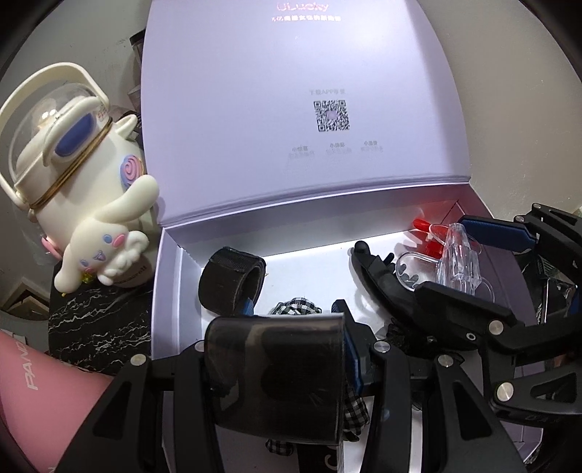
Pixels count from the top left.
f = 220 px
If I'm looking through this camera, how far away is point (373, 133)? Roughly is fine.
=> It's 11 cm away.
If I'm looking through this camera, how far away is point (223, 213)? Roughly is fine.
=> It's 12 cm away.
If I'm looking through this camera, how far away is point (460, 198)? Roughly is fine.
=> It's 14 cm away.
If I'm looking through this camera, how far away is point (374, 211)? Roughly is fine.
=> It's 14 cm away.
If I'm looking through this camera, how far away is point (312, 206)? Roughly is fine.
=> It's 13 cm away.
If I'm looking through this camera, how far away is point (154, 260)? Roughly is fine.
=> It's 14 cm away.
